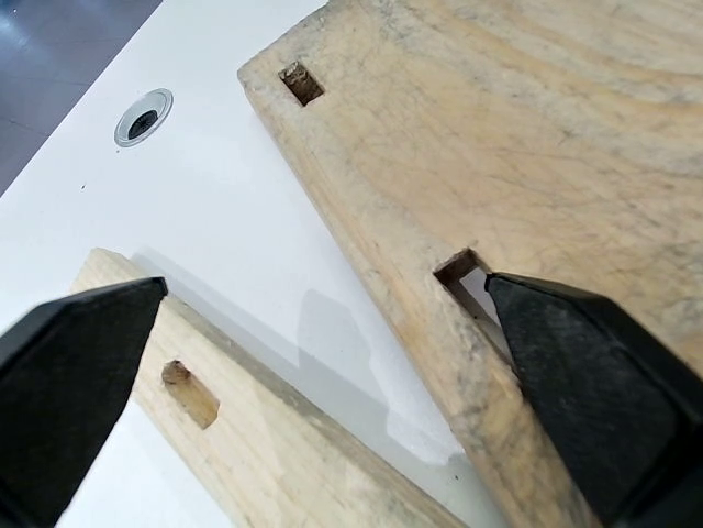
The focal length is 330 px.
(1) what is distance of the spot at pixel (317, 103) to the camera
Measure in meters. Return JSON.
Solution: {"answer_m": 0.144}
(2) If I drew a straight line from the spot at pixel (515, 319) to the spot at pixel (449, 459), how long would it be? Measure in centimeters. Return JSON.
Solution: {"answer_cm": 5.2}
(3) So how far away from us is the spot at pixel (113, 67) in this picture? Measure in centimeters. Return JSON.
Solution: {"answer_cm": 32.3}
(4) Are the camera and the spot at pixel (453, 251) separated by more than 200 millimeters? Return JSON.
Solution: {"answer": false}
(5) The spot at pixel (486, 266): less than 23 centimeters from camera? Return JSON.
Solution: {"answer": true}
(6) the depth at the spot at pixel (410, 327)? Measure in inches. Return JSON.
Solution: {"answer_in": 3.8}
